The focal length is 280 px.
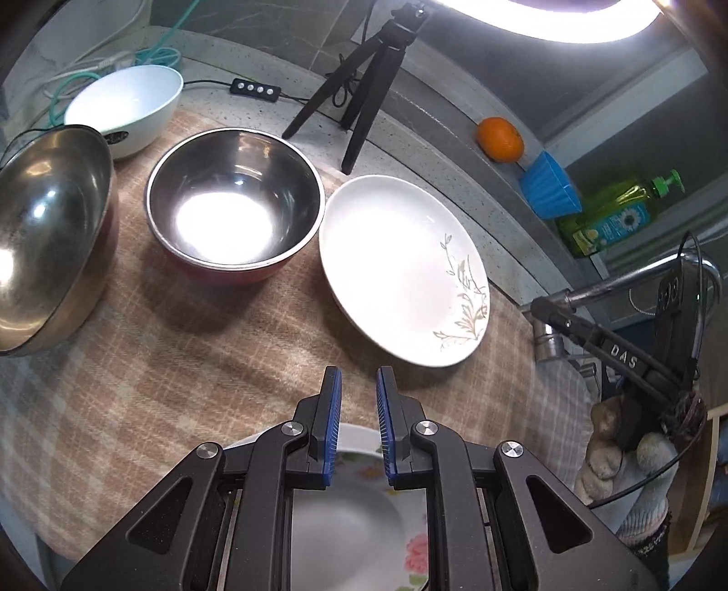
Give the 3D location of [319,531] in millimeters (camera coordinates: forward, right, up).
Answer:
(146, -28, -161)

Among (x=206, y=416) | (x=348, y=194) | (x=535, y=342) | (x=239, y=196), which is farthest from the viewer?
(x=535, y=342)

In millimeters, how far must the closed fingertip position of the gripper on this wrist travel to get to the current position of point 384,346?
55

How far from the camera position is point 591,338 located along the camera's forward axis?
0.447 ft

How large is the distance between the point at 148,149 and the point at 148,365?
188 mm

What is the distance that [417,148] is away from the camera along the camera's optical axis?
337mm

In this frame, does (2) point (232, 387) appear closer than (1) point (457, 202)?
Yes

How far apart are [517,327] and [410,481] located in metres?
0.323

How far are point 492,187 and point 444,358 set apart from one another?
290 mm

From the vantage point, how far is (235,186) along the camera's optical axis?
17.7 centimetres

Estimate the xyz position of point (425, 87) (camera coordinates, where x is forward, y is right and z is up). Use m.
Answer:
(0.334, 0.104, 0.336)

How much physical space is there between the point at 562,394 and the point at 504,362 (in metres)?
0.188

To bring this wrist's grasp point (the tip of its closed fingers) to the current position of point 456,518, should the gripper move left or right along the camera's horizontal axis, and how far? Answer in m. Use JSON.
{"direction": "right", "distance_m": 0.021}

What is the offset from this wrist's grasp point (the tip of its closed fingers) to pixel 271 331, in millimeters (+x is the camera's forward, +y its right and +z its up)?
(52, -59, 15)

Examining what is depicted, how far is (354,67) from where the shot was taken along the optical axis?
0.200m

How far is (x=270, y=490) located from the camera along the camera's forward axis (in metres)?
0.054

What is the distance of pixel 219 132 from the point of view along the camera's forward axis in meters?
0.146

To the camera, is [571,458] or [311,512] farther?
[571,458]

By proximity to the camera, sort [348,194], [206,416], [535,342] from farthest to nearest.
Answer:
[535,342]
[348,194]
[206,416]

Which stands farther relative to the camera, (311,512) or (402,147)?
(402,147)

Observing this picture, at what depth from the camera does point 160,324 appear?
0.481ft

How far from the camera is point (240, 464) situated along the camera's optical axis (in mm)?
66

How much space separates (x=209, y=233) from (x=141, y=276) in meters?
0.058

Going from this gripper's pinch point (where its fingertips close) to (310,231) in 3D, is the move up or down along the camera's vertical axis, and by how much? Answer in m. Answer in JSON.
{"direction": "up", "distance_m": 0.075}

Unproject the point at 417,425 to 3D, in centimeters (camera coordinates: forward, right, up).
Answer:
(7.9, 1.8, -3.8)

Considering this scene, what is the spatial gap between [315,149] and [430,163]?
0.162 meters

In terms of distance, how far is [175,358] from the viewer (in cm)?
14.7
